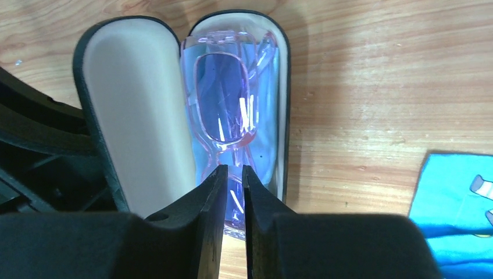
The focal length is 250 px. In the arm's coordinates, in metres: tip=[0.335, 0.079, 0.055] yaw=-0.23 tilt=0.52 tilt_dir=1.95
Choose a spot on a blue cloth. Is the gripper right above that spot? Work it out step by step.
Blue cloth: at (450, 207)
Where the gripper would land: (251, 145)
Error right in the image ≈ 0.130 m
Error up in the image ≈ -0.023 m
Image right, in the arm's axes = (cos(yaw), sin(yaw)) = (cos(-0.23), sin(-0.23)) = (0.974, -0.228)
Image up, in the arm's axes = (-sin(yaw), cos(yaw)) = (0.228, 0.974)
Move = error right × image right + error up × image up = 0.130 × (0.974, -0.228) + (-0.023) × (0.228, 0.974) = (0.121, -0.052) m
New position = tip + move = (0.335, 0.079) + (0.121, -0.052) = (0.456, 0.027) m
Length of the move = √(0.121² + (-0.052)²) = 0.132 m
Lined up (within 0.02 m)? 0.132 ≥ 0.02, so no
